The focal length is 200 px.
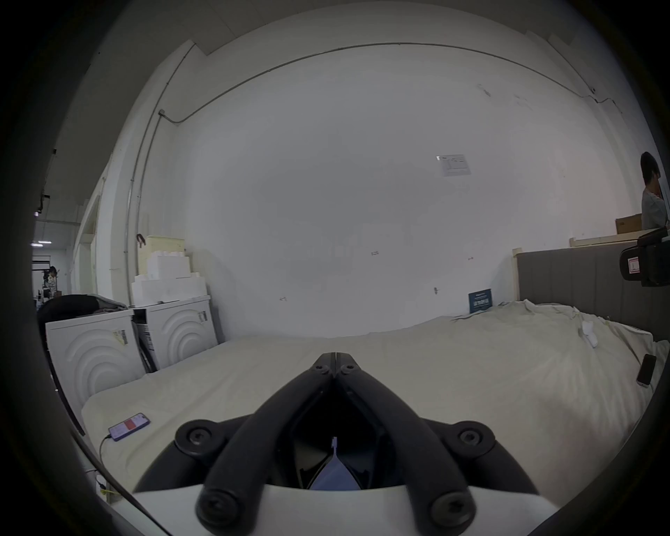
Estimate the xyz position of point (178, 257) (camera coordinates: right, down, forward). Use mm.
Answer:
(-1125, -81, 1131)

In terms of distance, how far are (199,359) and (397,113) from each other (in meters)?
2.071

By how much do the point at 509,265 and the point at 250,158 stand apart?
6.910 ft

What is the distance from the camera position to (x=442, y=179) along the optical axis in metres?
1.094

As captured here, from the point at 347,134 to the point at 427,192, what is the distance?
703 mm

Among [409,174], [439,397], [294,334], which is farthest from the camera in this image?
[294,334]

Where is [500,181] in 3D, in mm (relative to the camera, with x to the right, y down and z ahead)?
(1183, -626, 996)

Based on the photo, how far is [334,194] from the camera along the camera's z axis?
4.047ft

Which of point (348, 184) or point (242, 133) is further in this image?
point (242, 133)

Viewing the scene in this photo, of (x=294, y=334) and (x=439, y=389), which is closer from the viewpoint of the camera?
(x=439, y=389)

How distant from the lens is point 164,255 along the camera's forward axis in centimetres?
99.6

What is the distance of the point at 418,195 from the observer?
112.9cm

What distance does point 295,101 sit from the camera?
1290mm

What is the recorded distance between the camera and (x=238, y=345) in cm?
109.8

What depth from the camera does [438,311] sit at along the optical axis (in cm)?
110.7

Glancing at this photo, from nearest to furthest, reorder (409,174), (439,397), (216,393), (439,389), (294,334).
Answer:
(439,397)
(439,389)
(216,393)
(409,174)
(294,334)

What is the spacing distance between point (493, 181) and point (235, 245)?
1.966 metres

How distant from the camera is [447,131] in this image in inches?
41.87

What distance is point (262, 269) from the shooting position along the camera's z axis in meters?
1.339

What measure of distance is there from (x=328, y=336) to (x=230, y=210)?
1214 millimetres

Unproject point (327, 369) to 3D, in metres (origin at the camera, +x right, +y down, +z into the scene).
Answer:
(-0.004, 0.050, 0.089)

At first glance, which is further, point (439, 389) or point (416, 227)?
point (416, 227)

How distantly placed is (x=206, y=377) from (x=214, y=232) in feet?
3.908
